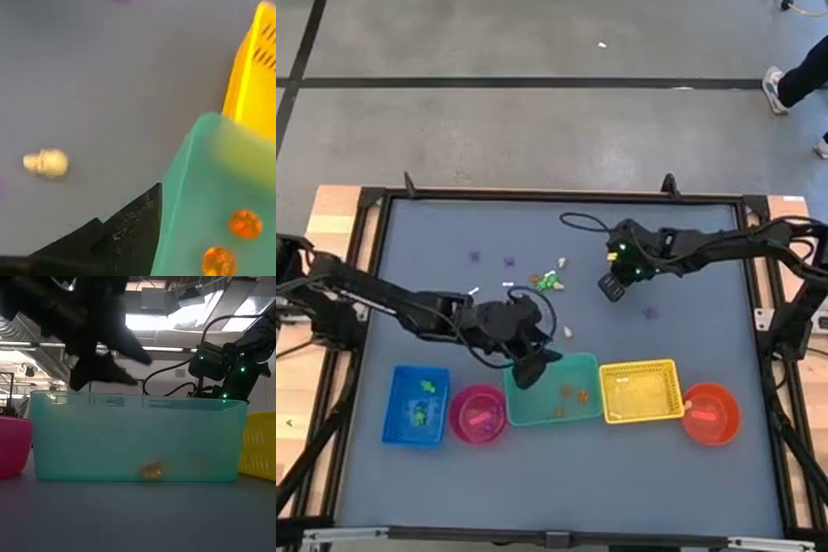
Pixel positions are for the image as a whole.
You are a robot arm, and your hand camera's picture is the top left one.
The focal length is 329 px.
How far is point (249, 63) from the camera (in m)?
0.250
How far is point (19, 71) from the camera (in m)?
0.224
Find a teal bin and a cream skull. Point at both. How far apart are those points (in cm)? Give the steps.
Teal bin: pixel (231, 202), depth ≈ 24.9 cm
Cream skull: pixel (47, 162), depth ≈ 19.3 cm
Gap in the image plane ≈ 12.1 cm
Depth gap = 24.9 - 19.3 = 5.6 cm
Straight-line distance = √(gap in the image plane² + depth gap²) = √(12.1² + 5.6²) = 13.3 cm
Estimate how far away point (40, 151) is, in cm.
20.5
